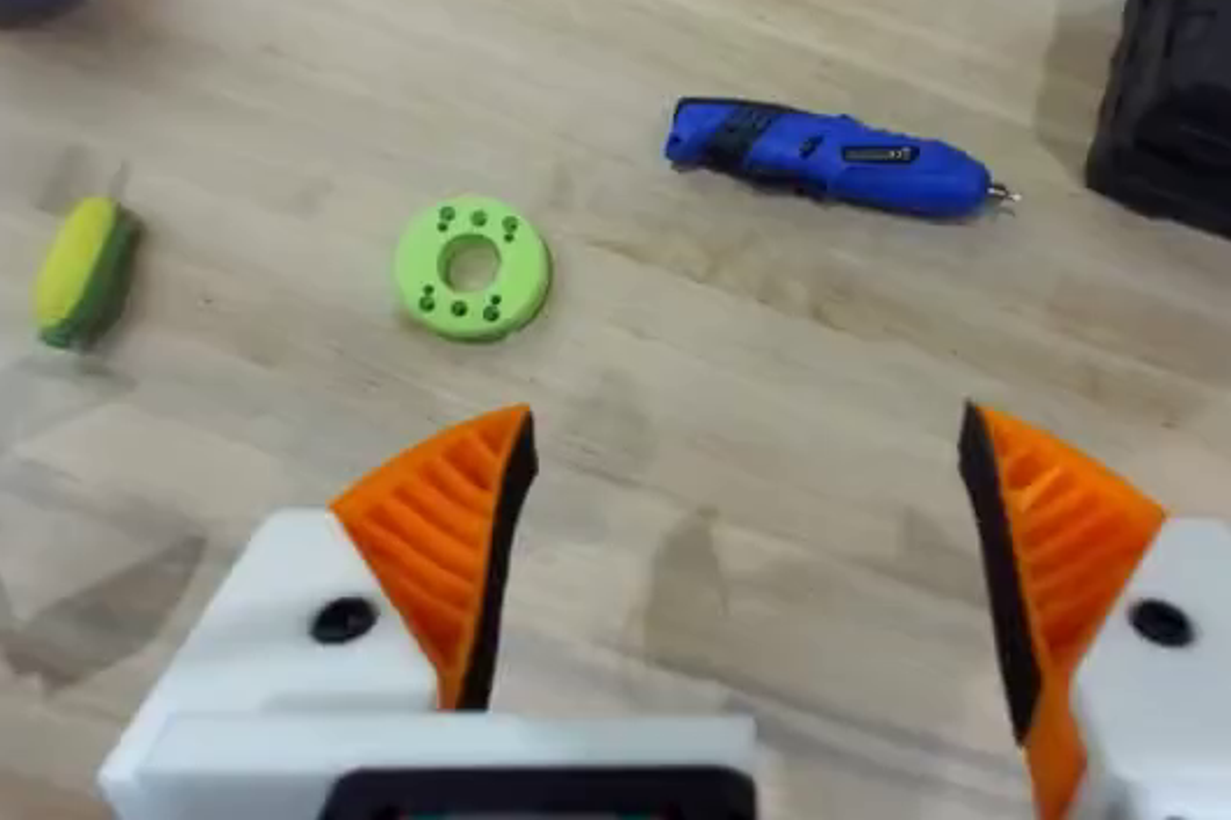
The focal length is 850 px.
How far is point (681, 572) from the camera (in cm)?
50.8
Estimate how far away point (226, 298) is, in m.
0.516
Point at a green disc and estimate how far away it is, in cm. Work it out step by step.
Location: (468, 317)
Opposite edges: (396, 269), (549, 269)
Span in the image = 549 - 396 = 153 px
Physical span ≈ 9.0 cm
Distance = focal length × physical span / span in the image = 850 × 9.0 / 153 = 50.0 cm
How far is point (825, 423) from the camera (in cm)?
53.3
